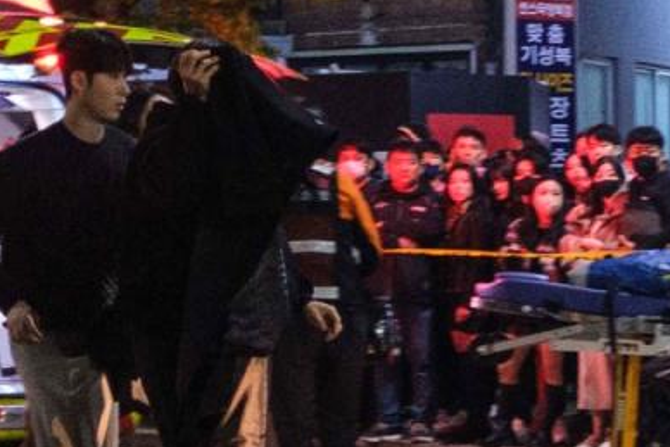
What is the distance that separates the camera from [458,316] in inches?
643

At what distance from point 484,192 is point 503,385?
129 centimetres

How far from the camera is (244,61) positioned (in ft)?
26.1

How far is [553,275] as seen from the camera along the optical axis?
51.0 ft

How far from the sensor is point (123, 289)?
27.5 feet

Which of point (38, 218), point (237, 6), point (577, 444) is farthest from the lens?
point (237, 6)

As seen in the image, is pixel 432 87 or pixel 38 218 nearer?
pixel 38 218

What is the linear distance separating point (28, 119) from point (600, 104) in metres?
18.5

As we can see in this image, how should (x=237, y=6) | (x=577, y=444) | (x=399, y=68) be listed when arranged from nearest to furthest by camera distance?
(x=577, y=444)
(x=237, y=6)
(x=399, y=68)

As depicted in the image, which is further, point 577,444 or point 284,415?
point 577,444

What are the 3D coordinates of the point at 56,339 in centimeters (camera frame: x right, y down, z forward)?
(-93, 39, 885)

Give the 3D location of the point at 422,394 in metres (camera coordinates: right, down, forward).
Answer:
(0.55, 1.08, 16.54)

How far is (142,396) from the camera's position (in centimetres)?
954

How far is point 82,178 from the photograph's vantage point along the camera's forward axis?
8752mm

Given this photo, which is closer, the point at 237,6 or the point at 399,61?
the point at 237,6

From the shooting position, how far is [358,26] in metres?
30.0

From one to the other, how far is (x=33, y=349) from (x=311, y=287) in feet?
5.36

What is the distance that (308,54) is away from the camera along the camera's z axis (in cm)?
3037

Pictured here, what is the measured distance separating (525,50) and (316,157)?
14827mm

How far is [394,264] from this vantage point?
16412mm

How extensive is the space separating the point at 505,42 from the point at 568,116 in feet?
6.18

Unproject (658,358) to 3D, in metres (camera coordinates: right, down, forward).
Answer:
(1.49, 0.62, 12.02)

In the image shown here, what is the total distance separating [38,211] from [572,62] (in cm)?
1490
